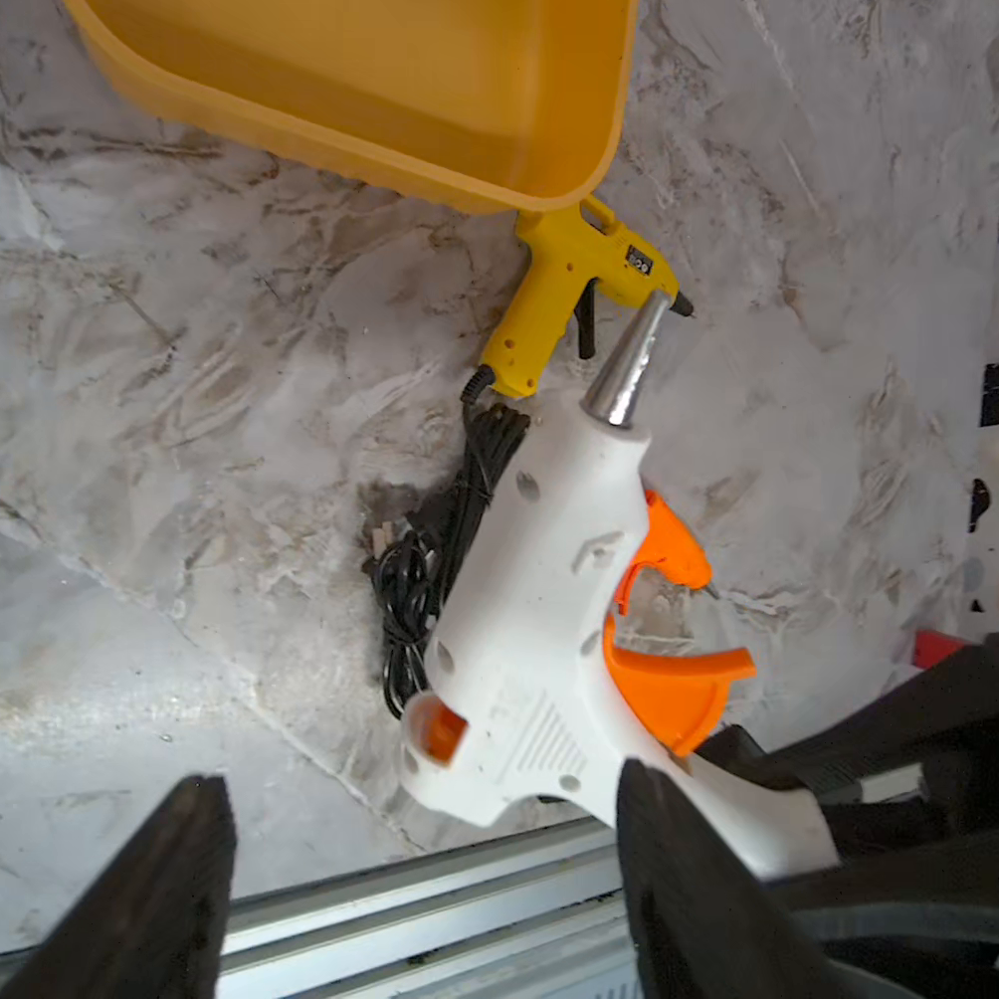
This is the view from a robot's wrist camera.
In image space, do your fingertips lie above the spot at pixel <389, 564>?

No

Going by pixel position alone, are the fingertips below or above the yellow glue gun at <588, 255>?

Below

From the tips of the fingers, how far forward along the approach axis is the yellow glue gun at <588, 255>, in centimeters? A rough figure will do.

About 30 cm

